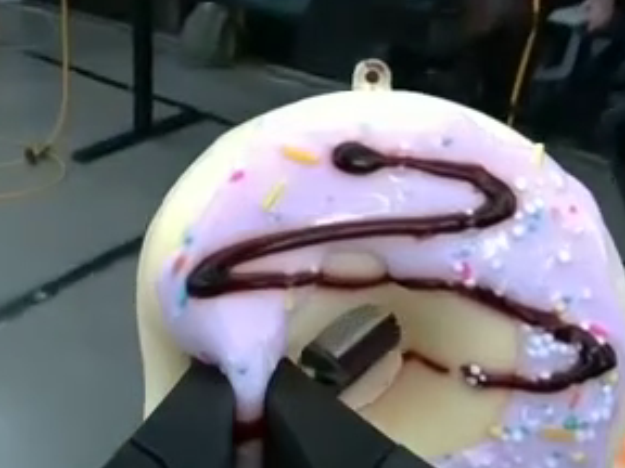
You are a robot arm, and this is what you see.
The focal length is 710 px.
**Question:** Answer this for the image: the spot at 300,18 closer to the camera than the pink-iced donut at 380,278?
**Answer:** No.

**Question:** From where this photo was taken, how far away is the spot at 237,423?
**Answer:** The depth is 9.0 cm.

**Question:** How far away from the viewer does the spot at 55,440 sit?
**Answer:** Looks like 157.0 cm.

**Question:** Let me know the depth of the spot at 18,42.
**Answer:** The spot at 18,42 sits about 420.2 cm away.

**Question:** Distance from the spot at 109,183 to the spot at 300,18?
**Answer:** About 110.3 cm.

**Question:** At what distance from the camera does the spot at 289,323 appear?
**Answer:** It's roughly 10.5 cm from the lens.

